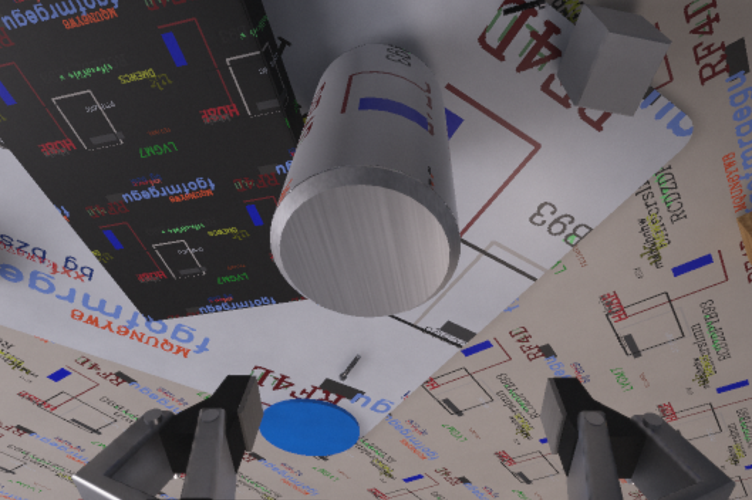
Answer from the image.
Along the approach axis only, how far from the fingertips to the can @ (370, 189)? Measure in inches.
About 1.3 inches
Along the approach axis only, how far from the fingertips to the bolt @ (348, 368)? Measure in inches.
About 7.8 inches
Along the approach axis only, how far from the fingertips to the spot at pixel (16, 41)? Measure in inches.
About 4.9 inches
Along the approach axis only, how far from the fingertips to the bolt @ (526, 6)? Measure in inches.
About 5.6 inches
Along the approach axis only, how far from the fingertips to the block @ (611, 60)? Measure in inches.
About 4.4 inches
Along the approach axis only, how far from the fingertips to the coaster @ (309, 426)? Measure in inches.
About 8.6 inches
